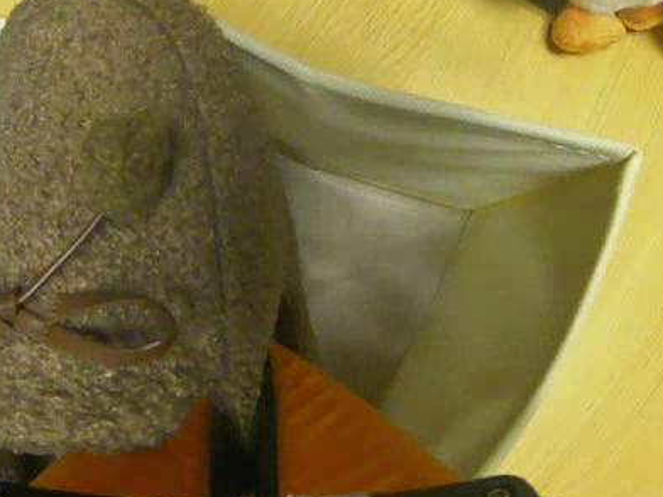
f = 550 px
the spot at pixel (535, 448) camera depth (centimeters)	28.2
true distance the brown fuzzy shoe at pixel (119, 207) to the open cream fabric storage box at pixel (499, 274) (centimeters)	14.9
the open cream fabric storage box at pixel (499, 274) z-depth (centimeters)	20.3
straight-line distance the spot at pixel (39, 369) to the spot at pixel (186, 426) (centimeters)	3.2
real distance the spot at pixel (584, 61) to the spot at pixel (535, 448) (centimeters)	26.6
